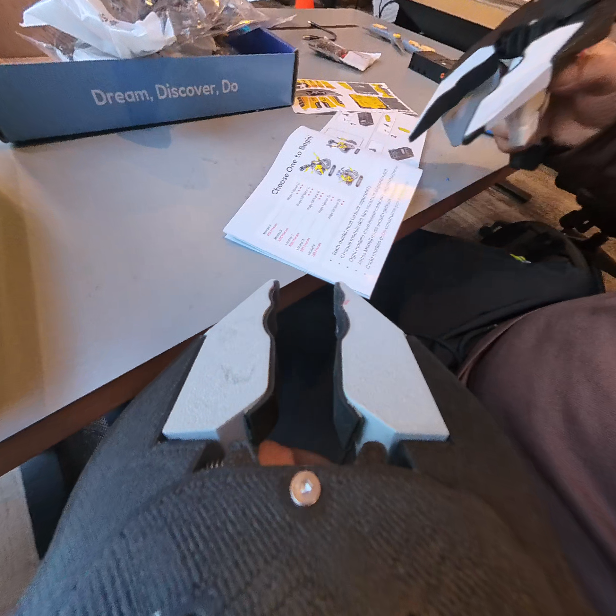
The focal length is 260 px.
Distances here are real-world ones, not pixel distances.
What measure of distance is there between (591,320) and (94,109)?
0.48m

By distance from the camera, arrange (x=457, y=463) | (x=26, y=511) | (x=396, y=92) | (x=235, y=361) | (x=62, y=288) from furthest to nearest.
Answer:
1. (x=26, y=511)
2. (x=396, y=92)
3. (x=62, y=288)
4. (x=235, y=361)
5. (x=457, y=463)

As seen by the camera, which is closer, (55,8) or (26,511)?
(55,8)

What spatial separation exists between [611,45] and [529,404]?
0.28m

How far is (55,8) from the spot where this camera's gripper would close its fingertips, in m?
0.33

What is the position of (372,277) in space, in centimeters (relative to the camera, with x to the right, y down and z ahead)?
(5.1, -2.5, 20.8)

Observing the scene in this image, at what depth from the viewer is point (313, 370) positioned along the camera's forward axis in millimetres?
278

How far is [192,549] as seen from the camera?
1.67 inches

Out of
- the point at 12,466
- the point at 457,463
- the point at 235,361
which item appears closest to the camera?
the point at 457,463

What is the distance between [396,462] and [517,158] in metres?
0.36

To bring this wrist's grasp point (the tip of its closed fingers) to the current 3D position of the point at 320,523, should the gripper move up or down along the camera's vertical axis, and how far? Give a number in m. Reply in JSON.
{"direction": "down", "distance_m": 0.053}

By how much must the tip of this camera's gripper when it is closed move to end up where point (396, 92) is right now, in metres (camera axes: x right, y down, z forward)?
(0.152, -0.353, 0.290)

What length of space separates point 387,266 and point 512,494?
1.117 ft

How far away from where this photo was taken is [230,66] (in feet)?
0.95

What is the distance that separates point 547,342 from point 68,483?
0.95m

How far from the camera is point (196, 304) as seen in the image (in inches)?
6.87

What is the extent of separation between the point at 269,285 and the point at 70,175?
9.53 inches

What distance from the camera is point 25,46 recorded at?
0.32m

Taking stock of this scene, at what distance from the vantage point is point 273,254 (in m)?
0.21

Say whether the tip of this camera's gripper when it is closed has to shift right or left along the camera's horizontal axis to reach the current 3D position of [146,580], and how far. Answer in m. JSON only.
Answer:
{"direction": "left", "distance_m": 0.024}

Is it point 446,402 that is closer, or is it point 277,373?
point 446,402

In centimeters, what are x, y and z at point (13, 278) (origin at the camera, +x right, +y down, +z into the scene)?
(-19.1, -1.9, 16.8)

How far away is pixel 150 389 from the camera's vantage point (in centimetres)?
7.4

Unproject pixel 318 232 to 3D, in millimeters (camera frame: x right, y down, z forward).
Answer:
(9, -66, 226)

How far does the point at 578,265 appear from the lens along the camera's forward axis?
646 millimetres

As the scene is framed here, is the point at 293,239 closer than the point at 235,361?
No

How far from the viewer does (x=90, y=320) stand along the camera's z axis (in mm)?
159
